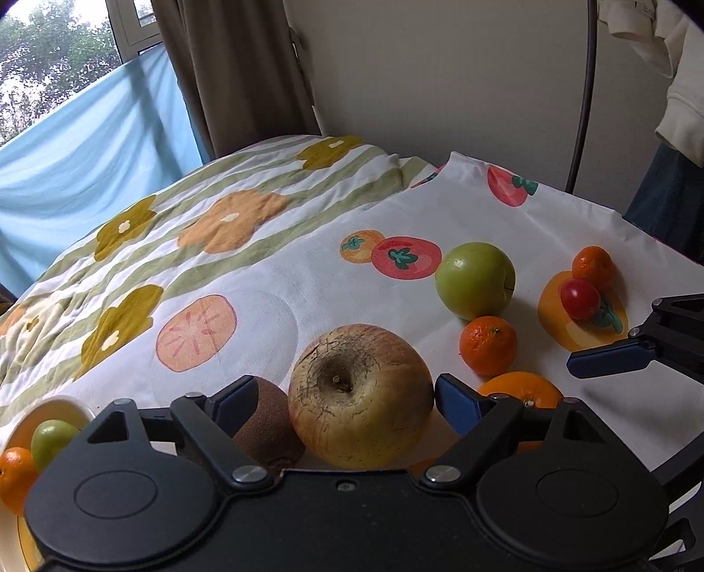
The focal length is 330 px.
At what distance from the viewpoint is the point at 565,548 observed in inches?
1.33

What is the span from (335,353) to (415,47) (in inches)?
37.89

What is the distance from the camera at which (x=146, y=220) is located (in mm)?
870

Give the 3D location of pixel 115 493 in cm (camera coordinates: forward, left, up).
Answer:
(4.5, 4.6, -3.8)

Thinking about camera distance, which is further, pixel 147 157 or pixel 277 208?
pixel 147 157

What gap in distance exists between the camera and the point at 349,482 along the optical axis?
0.204 ft

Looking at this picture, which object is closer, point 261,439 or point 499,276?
point 261,439

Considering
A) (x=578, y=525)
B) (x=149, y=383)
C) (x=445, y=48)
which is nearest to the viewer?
(x=578, y=525)

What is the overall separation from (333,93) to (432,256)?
3.800ft

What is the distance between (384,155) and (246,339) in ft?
2.255

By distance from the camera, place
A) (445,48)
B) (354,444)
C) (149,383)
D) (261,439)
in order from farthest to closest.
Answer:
(445,48), (149,383), (261,439), (354,444)

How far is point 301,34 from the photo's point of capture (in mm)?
986

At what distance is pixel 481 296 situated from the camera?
0.194m

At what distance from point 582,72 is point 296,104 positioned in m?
1.164

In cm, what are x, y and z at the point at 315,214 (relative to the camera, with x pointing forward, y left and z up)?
(70.8, 6.9, 20.2)

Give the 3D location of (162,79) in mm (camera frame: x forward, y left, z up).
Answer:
(992, 793, 970)

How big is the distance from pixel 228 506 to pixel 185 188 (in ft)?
3.665

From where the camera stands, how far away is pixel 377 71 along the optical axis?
875 millimetres

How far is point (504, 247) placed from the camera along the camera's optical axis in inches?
10.55

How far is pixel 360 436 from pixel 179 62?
1.469 metres

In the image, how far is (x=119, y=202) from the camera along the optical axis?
3.783ft

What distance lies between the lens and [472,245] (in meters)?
0.204

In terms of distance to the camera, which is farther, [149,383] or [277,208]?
[277,208]
